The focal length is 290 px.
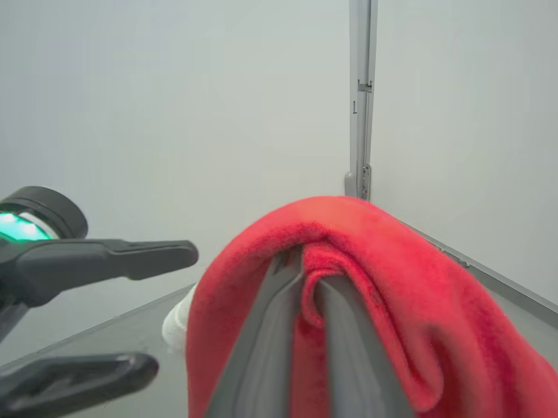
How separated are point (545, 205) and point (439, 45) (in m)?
0.456

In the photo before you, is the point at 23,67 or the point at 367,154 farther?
the point at 367,154

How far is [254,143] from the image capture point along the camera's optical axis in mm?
731

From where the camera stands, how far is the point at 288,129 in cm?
75.9

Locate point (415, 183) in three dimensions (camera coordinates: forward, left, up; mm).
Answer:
(879, -436, 82)

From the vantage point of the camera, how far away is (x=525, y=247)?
0.628 metres

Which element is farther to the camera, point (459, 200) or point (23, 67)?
point (459, 200)

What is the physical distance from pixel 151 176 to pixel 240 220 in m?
0.241

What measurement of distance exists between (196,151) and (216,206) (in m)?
0.144

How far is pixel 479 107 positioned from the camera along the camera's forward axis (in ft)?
2.126

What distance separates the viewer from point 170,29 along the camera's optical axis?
0.577 metres

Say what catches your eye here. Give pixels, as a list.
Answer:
- fabric (392, 302)

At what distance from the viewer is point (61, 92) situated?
0.530 meters

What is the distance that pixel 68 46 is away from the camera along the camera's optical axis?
51.7 centimetres

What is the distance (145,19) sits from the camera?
0.554 metres

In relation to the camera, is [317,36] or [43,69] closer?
[43,69]

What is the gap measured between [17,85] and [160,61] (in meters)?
0.238

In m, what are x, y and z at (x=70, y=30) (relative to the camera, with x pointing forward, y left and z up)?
(0.511, 0.355, 0.304)
